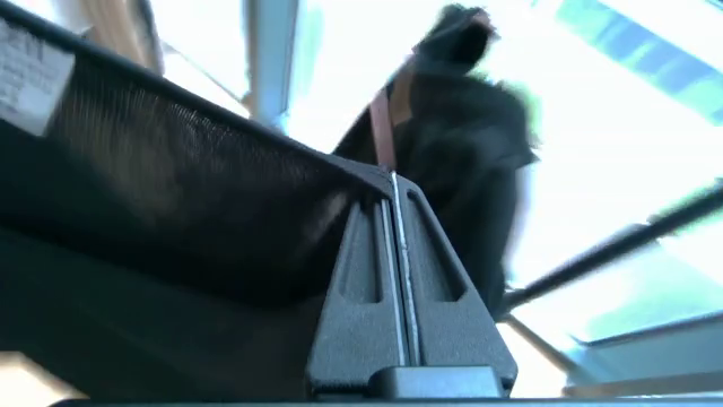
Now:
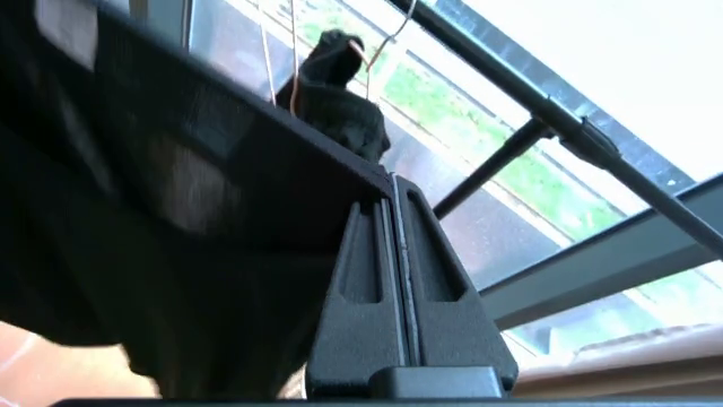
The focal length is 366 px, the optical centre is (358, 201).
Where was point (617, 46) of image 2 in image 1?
out of view
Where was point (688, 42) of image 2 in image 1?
out of view
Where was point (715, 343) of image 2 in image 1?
out of view
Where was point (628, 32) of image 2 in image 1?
out of view
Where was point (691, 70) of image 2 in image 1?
out of view
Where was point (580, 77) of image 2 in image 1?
out of view
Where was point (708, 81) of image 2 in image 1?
out of view
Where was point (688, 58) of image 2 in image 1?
out of view
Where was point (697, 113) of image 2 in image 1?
out of view
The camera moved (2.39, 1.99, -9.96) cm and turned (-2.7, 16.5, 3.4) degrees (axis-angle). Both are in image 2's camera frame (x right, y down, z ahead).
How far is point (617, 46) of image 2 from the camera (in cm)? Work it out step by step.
In image 1: out of view, so can't triangulate
Depth by eye ≈ 67.9 cm
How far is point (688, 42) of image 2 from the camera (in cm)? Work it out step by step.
In image 1: out of view, so can't triangulate
Depth by eye ≈ 63.1 cm
